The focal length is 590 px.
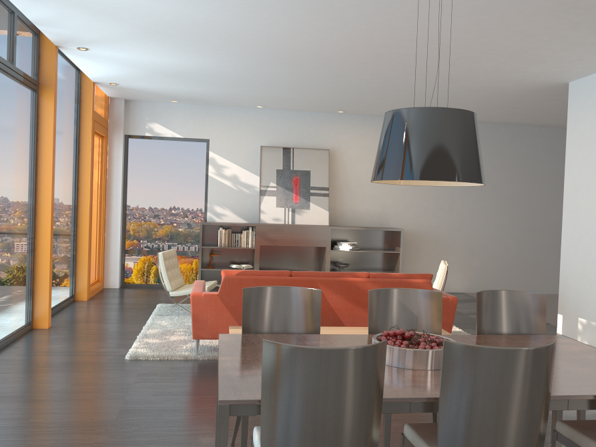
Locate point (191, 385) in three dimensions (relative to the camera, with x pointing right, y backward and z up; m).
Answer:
(-0.85, -4.75, -1.30)

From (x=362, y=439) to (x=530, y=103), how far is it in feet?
25.4

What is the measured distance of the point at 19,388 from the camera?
4.56 m

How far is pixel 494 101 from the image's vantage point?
345 inches

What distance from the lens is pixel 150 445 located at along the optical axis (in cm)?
356

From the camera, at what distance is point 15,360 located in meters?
5.34

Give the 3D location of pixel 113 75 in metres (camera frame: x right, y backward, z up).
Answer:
(-2.48, -8.03, 2.00)

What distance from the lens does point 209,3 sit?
4.99 m

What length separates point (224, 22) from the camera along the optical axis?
18.0ft

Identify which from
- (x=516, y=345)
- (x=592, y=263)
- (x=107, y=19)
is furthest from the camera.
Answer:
(x=592, y=263)

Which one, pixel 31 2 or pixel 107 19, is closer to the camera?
pixel 31 2

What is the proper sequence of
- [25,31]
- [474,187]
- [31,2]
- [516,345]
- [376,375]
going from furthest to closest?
[474,187]
[25,31]
[31,2]
[516,345]
[376,375]

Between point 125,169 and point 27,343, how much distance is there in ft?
15.1

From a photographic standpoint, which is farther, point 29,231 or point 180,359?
point 29,231

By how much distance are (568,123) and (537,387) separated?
592 cm

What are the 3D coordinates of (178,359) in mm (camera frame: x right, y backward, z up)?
(-1109, -5530, -1269)

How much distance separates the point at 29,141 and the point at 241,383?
5.00 meters

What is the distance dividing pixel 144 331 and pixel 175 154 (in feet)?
14.3

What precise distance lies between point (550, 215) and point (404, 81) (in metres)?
5.12

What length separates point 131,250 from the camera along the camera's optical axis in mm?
10124

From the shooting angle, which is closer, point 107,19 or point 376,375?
point 376,375

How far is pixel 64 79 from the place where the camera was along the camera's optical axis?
25.4 feet

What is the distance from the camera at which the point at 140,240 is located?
10170 millimetres
